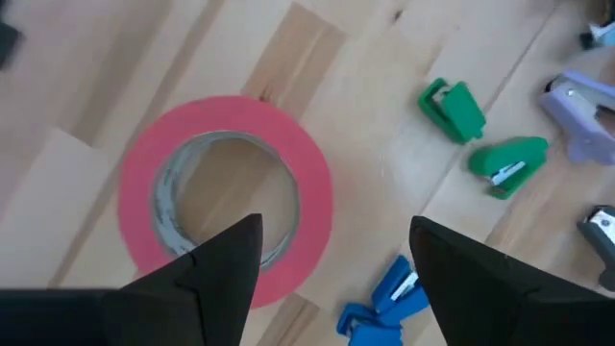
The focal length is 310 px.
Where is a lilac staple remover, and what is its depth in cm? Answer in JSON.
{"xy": [575, 95], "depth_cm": 17.4}
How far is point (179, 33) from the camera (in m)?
0.183
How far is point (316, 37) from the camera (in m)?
0.184
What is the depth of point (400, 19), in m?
0.183
